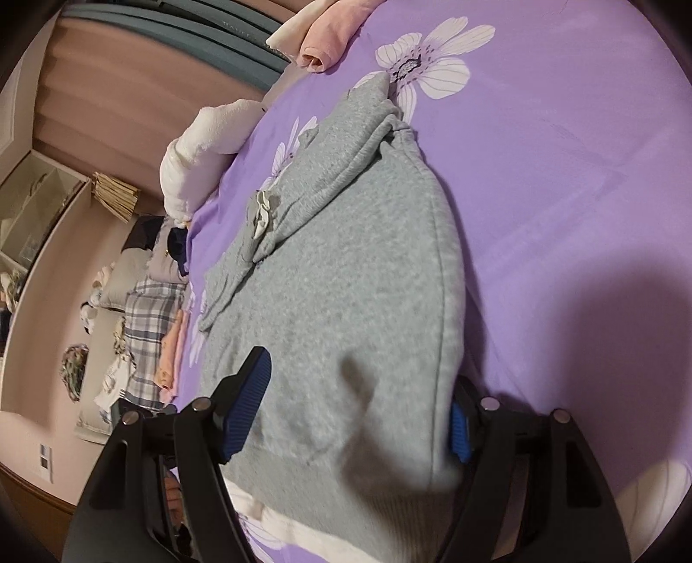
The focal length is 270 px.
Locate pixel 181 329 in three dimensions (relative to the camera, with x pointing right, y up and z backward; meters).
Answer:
(-0.494, -0.140, -0.675)

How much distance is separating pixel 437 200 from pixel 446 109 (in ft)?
0.317

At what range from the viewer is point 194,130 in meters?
0.493

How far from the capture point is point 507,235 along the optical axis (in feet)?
0.322

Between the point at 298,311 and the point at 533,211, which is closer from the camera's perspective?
the point at 533,211

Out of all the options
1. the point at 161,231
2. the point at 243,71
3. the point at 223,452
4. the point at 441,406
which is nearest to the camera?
the point at 223,452

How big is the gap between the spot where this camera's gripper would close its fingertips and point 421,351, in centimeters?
4.1

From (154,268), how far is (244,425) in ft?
4.232

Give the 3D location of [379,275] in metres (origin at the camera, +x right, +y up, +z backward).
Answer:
(0.018, 0.004, -0.145)

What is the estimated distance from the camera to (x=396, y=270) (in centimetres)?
13.5

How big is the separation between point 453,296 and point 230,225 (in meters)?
0.652

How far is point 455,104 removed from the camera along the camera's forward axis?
14.9 cm

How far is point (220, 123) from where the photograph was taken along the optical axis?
487mm

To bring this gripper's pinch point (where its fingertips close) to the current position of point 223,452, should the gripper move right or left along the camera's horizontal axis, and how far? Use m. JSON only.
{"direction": "left", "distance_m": 0.038}

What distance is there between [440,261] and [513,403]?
6.5 cm

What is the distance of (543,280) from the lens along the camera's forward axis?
0.081 meters

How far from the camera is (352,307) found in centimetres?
15.5

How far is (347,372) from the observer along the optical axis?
0.138m

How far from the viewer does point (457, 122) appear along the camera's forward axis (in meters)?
0.142

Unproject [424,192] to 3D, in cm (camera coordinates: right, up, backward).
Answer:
(4.1, 4.8, -12.9)

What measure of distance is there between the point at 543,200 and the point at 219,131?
0.644 m

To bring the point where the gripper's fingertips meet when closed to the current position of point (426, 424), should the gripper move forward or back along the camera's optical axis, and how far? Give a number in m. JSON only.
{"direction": "back", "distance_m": 0.045}

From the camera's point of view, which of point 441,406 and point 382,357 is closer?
point 441,406

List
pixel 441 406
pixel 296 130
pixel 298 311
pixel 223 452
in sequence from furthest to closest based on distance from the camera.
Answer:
pixel 296 130
pixel 298 311
pixel 441 406
pixel 223 452

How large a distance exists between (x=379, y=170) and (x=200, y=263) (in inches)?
27.43

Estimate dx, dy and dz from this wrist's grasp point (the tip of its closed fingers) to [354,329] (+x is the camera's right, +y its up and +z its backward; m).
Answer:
(0.003, 0.010, -0.017)
